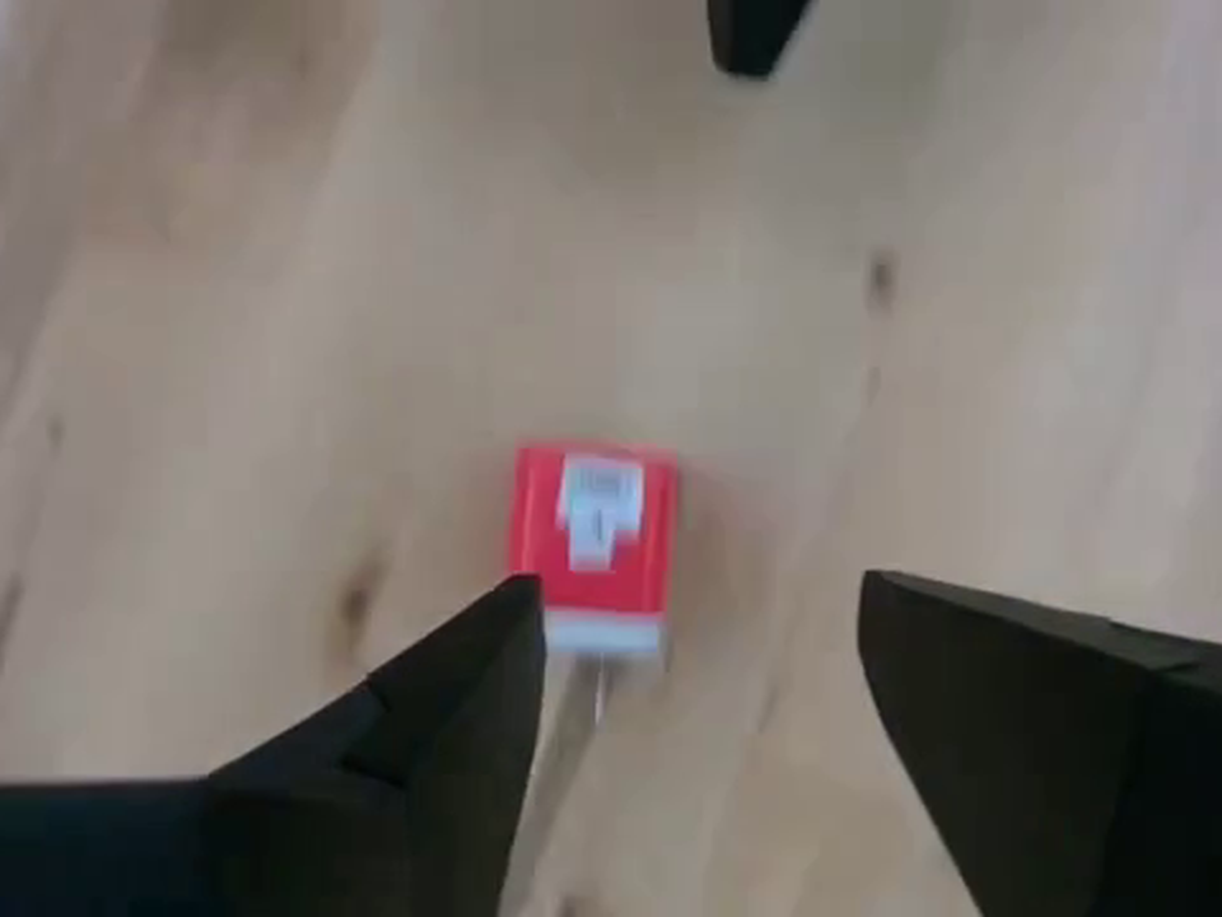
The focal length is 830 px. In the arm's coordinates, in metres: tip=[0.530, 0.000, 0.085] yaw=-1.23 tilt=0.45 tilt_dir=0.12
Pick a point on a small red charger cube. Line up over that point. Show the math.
Small red charger cube: pixel (596, 492)
Spot straight below the gripper: (649, 582)
Offset right in the picture: about -0.010 m
Offset up in the picture: about 0.017 m
Picture right, in the arm's axes = (cos(yaw), sin(yaw)) = (cos(-1.23), sin(-1.23)) = (0.334, -0.942)
Picture up, in the arm's axes = (-sin(yaw), cos(yaw)) = (0.942, 0.334)
Move = offset right * picture right + offset up * picture up = -0.010 * (0.334, -0.942) + 0.017 * (0.942, 0.334) = (0.013, 0.015) m
Target = tip + move = (0.530, 0.000) + (0.013, 0.015) = (0.543, 0.015) m
Distance to move = sqrt(0.013^2 + 0.015^2) = 0.01985 m
Lined up before the move (within 0.02 m)? 0.01985 < 0.02, so yes
